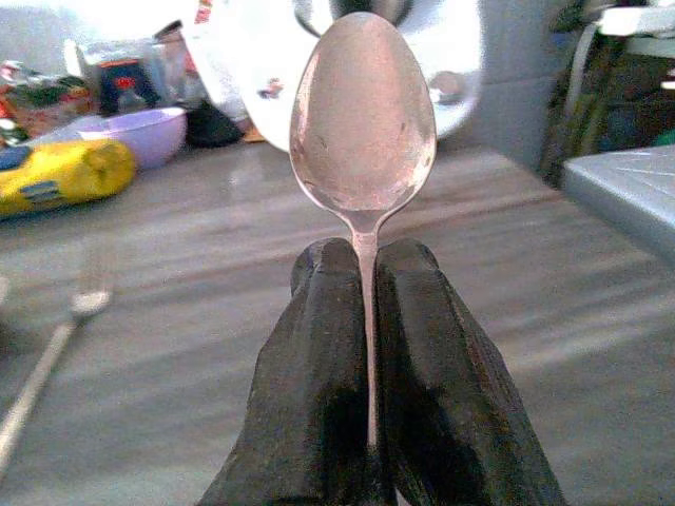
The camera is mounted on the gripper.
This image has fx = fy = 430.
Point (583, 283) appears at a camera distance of 24.3 cm.
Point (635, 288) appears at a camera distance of 23.2 cm.
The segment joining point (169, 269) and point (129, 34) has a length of 53.2 cm.
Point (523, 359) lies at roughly 19.9 cm from the camera.
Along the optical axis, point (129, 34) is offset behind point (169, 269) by 34.9 cm.
